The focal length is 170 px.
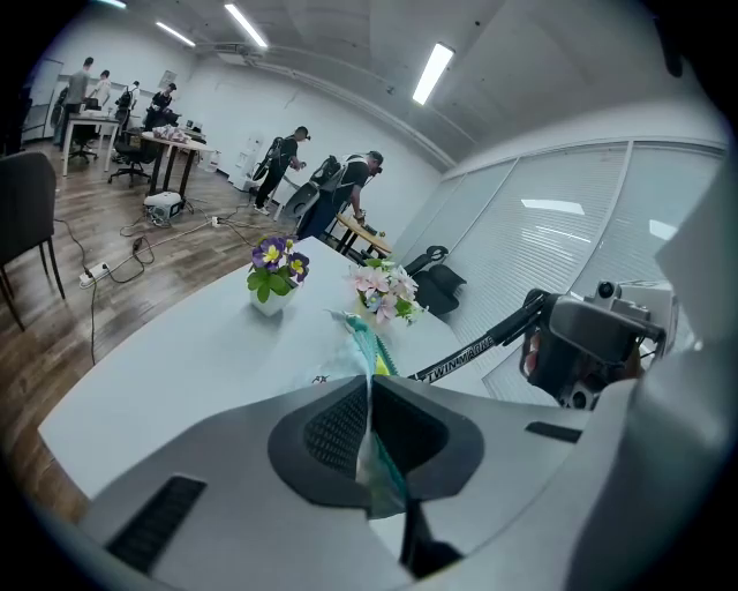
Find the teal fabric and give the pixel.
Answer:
(364, 342)

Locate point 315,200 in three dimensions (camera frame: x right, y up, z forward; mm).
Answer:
(-528, 943, 1640)

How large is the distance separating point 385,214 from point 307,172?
70.75 inches

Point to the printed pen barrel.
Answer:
[468, 350]

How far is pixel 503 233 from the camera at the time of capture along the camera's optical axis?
1019 mm

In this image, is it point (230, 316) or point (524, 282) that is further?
point (524, 282)

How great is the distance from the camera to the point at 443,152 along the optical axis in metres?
2.563

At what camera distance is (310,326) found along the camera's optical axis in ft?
1.186

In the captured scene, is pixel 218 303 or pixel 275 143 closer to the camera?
pixel 218 303

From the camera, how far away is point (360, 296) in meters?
0.419

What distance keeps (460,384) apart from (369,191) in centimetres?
350.4

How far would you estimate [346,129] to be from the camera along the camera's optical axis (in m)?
2.710

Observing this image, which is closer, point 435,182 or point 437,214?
point 437,214

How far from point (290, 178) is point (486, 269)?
348.5 centimetres

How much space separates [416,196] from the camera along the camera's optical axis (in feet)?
10.441

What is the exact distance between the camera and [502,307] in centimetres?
79.3

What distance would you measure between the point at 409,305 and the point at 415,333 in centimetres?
31.0

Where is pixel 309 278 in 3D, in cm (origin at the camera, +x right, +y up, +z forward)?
(-17.3, 3.9, 51.3)

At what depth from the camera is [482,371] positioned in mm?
703
